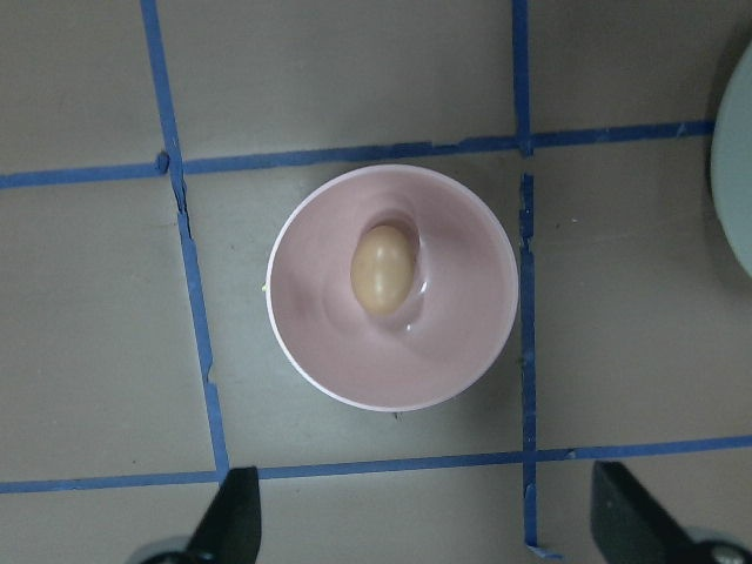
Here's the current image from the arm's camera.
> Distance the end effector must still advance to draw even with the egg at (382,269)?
199 millimeters ahead.
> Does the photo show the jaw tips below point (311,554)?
No.
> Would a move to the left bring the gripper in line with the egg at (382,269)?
Yes
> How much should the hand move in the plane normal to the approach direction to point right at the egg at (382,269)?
Move 10 millimeters to the left and 46 millimeters up.
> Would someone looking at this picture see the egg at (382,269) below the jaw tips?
No.
